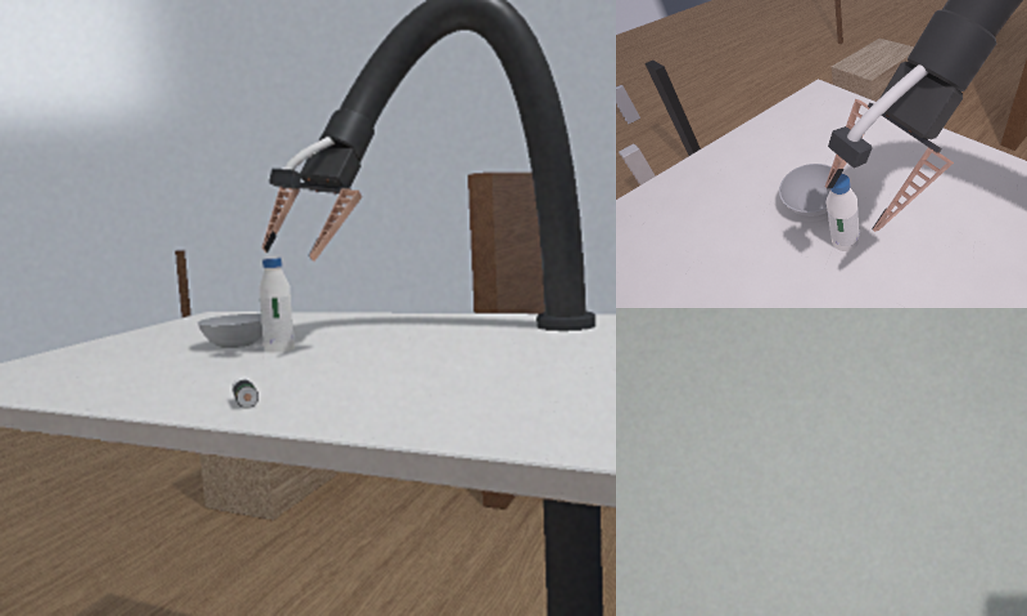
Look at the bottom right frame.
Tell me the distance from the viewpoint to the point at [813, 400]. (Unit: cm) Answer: 29.1 cm
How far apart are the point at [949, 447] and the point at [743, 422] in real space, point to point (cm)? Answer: 12.6 cm
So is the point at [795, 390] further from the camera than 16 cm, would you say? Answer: Yes
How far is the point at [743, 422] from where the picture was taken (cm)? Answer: 28.4 cm
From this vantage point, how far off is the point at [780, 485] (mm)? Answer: 268 mm
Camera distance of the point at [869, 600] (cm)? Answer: 24.0 cm
